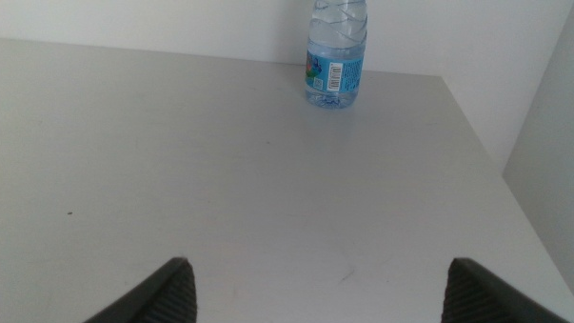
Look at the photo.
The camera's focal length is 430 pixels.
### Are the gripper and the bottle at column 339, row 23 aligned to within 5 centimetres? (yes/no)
no

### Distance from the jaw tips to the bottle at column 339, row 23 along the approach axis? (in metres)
0.394 metres

